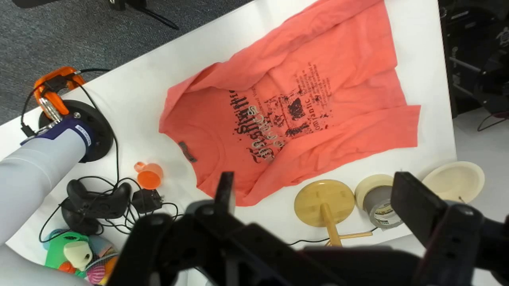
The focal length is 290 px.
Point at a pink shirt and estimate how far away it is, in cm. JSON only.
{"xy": [286, 105], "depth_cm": 66.4}
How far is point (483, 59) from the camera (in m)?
0.96
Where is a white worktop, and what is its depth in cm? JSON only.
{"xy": [175, 63], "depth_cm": 61.8}
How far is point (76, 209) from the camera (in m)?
0.77
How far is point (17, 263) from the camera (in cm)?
46.2
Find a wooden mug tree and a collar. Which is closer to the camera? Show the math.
Wooden mug tree: pixel (324, 199), depth ≈ 78.9 cm
Collar: pixel (216, 148), depth ≈ 71.2 cm
Depths: 71.2 < 78.9
Closer: collar
